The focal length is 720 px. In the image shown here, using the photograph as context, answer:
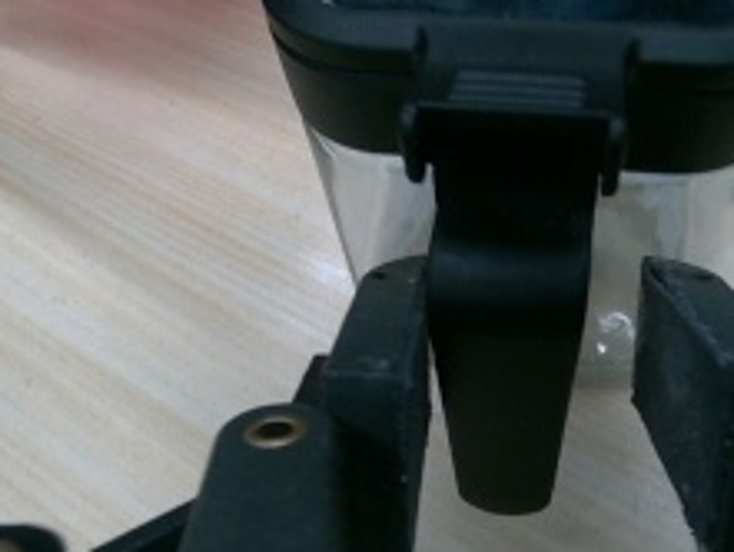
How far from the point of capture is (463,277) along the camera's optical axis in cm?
8.3

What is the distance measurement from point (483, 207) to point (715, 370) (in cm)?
3.2

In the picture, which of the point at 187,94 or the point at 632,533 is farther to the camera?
the point at 187,94

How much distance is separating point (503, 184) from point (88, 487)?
0.12 meters

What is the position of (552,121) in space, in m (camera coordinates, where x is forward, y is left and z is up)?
(0.076, -0.020, 0.017)

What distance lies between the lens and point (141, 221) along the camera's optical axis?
0.20 meters

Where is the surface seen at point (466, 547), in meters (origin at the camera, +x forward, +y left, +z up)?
(0.135, -0.019, -0.051)

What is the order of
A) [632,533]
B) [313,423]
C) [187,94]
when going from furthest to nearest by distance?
[187,94], [632,533], [313,423]

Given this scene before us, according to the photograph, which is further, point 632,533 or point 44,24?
point 44,24

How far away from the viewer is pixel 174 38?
0.24m

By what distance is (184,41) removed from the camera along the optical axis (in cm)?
23.6

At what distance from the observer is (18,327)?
0.18 meters

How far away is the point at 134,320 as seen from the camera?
17.8cm

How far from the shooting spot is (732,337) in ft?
0.25

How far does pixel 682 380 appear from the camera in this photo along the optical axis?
0.08 metres

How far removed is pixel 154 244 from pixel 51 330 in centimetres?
3.1

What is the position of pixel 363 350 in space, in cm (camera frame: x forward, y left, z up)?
(7.7, 0.0, -0.8)

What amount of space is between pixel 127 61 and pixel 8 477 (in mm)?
131

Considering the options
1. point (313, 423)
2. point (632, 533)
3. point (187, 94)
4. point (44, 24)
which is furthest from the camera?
point (44, 24)

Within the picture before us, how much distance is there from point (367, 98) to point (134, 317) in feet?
0.36

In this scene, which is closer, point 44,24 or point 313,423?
point 313,423

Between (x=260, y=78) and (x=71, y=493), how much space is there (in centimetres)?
12.5

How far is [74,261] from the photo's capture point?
0.626 ft
